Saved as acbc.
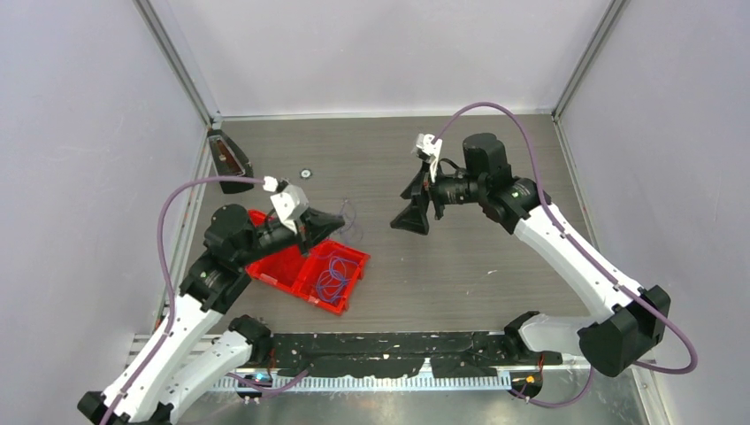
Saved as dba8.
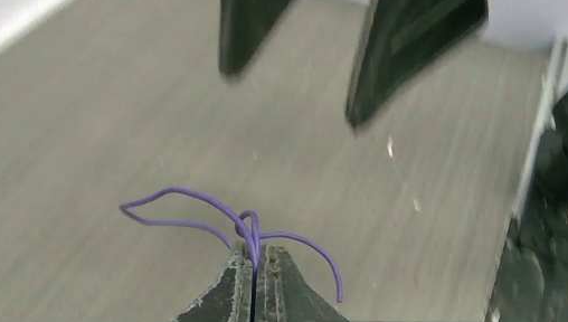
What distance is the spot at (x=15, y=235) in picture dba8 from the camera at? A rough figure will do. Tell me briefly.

Roughly 487 mm from the viewpoint.

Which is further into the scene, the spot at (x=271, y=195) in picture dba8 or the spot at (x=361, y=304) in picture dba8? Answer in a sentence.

The spot at (x=271, y=195) in picture dba8 is further away.

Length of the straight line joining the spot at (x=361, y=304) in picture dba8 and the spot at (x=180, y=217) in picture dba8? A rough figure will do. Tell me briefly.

Roughly 209 mm in a straight line.

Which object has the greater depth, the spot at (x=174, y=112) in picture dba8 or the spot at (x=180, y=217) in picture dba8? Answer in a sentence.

My answer is the spot at (x=174, y=112) in picture dba8.

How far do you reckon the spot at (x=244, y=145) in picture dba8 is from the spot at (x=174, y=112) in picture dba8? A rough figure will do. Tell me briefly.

105 mm

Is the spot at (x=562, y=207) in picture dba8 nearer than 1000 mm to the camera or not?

yes

